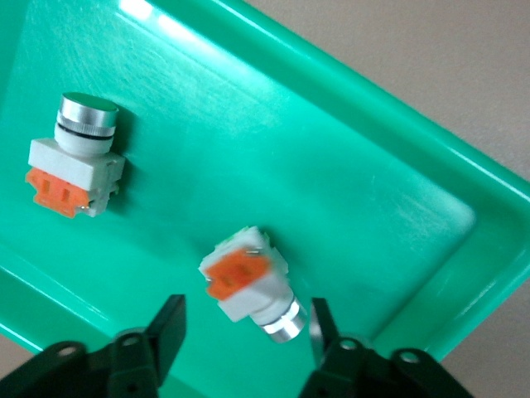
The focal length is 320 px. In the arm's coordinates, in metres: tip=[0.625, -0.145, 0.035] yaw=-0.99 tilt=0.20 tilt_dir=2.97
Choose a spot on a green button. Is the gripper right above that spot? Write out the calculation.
Green button: pixel (248, 280)
Where the gripper would land: (250, 315)
Offset right in the picture ≈ 0.000 m
Offset up in the picture ≈ 0.019 m
Picture right, in the arm's axes = (cos(yaw), sin(yaw)) = (cos(-0.99), sin(-0.99)) = (0.549, -0.836)
Picture up, in the arm's axes = (-sin(yaw), cos(yaw)) = (0.836, 0.549)
Move = offset right × picture right + offset up × picture up = 0.000 × (0.549, -0.836) + 0.019 × (0.836, 0.549) = (0.016, 0.010) m
Goal = tip + move = (0.625, -0.145) + (0.016, 0.010) = (0.641, -0.135) m
Distance to move = √(0.016² + 0.010²) = 0.019 m
Lined up (within 0.02 m)? 0.019 < 0.02, so yes
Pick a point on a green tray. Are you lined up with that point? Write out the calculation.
Green tray: pixel (397, 208)
Where the gripper would land: (250, 315)
Offset right in the picture ≈ 0.078 m
Offset up in the picture ≈ 0.053 m
Picture right, in the arm's axes = (cos(yaw), sin(yaw)) = (cos(-0.99), sin(-0.99)) = (0.549, -0.836)
Picture up, in the arm's axes = (-sin(yaw), cos(yaw)) = (0.836, 0.549)
Move = offset right × picture right + offset up × picture up = 0.078 × (0.549, -0.836) + 0.053 × (0.836, 0.549) = (0.087, -0.036) m
Goal = tip + move = (0.625, -0.145) + (0.087, -0.036) = (0.712, -0.181) m
Distance to move = √(0.087² + (-0.036)²) = 0.094 m
Lined up (within 0.02 m)? 0.094 ≥ 0.02, so no
